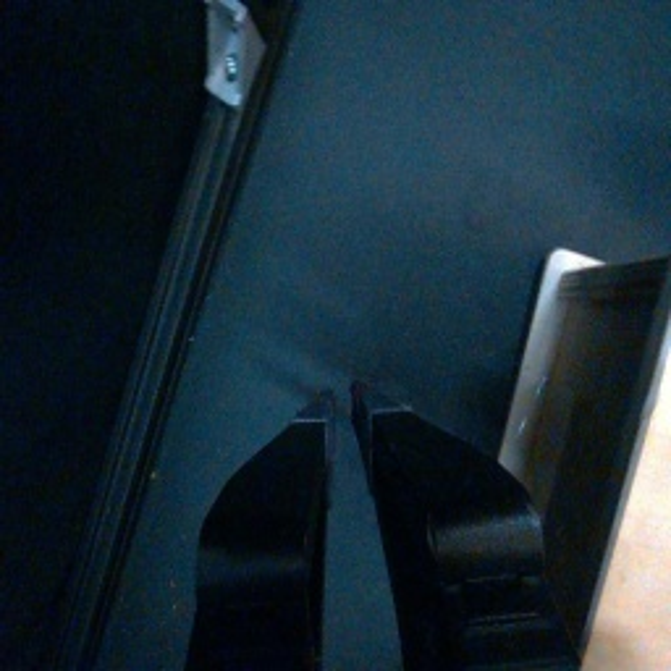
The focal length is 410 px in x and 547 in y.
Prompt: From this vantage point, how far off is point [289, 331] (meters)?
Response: 0.257 meters

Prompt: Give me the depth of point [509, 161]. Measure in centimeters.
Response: 23.5 centimeters

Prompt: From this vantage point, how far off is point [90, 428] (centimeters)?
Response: 24.3 centimeters

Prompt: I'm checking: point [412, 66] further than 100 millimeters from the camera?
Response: Yes

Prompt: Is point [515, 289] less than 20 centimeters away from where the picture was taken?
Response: No

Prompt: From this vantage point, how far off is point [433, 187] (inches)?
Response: 9.5 inches

